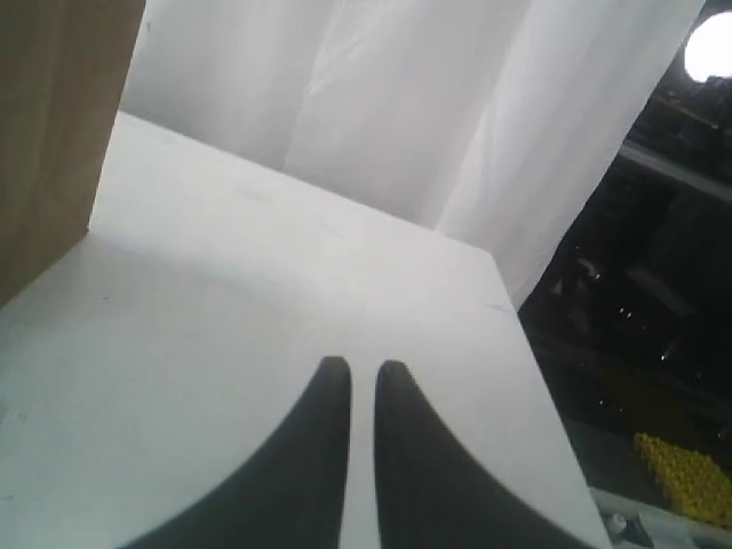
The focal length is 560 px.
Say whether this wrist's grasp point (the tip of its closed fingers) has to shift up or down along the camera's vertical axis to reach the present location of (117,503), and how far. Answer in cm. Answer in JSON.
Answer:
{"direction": "down", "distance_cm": 9.2}

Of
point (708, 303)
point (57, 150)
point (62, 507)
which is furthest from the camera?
point (708, 303)

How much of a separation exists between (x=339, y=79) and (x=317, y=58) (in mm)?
39

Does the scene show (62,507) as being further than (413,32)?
No

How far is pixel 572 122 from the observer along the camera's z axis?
77.8 centimetres

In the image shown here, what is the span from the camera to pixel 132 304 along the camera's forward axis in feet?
1.353

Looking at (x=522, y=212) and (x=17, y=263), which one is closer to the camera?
(x=17, y=263)

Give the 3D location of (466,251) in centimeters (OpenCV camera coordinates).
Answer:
(14.2, 0.0, 78.7)

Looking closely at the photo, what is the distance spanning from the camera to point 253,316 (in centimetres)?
45.8

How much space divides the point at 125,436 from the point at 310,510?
28.8 centimetres

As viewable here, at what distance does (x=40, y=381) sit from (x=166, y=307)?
113mm

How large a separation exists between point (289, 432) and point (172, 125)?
0.787 metres

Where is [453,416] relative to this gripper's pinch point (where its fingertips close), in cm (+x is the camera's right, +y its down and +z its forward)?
(7.1, 9.9, 32.7)

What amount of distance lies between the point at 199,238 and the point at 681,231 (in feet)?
7.596

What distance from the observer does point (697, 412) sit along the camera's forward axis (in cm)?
230.2

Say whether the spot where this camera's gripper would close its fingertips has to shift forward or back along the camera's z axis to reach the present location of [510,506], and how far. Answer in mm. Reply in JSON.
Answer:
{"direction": "back", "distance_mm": 51}

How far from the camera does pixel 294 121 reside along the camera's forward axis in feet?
2.615

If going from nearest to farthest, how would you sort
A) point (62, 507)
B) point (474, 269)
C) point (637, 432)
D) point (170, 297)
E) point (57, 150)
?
point (62, 507)
point (57, 150)
point (170, 297)
point (474, 269)
point (637, 432)

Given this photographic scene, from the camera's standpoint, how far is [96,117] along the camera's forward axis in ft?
1.270

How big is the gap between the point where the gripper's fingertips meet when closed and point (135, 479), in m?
0.227

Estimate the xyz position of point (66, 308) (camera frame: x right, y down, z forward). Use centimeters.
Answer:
(-20.1, 3.9, 38.4)

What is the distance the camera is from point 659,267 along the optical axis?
240.4 cm

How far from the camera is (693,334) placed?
2.503 meters

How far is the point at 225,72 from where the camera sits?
0.771 m

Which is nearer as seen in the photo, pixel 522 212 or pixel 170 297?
pixel 170 297

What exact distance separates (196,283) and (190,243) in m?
0.066

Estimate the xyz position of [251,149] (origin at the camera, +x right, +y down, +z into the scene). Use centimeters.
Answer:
(-16.4, -14.7, 81.3)
